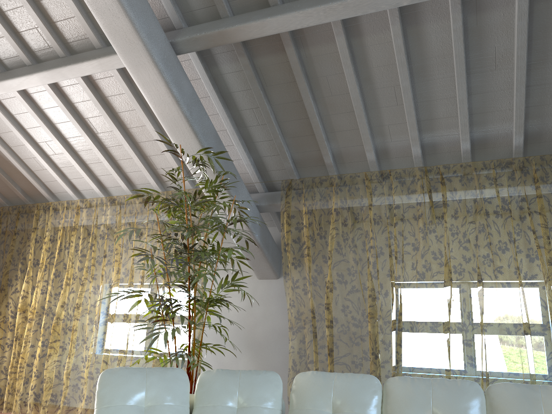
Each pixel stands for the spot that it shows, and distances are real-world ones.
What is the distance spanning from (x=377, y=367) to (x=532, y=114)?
11.7 metres

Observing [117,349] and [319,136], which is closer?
[319,136]

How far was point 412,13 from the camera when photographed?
3561 millimetres

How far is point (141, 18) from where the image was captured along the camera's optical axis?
3510 millimetres

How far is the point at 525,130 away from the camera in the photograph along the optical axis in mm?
4121

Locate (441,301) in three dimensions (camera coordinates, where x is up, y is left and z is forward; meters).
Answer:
(-1.95, -3.40, 9.84)

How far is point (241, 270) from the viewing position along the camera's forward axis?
399 cm

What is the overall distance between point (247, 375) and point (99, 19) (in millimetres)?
2688

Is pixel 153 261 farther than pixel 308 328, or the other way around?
pixel 308 328

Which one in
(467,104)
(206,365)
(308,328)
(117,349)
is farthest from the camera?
(117,349)

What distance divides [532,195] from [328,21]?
762 cm

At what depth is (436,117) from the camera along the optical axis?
4208mm

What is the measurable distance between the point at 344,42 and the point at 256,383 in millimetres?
2630

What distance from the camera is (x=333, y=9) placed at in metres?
3.39

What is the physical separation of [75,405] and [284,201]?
26.6 feet

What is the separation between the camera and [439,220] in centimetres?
1036

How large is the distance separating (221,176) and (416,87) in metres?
1.91

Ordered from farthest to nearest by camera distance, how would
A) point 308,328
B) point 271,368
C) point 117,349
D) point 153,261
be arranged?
point 117,349
point 308,328
point 271,368
point 153,261

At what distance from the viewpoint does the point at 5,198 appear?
6623mm

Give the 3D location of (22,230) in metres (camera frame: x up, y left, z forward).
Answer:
(-0.78, 8.23, 15.55)

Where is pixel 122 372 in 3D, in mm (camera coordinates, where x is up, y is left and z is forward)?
(-876, 810, 2525)

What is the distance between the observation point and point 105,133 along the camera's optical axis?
17.2 feet

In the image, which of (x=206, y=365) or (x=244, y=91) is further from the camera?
(x=244, y=91)
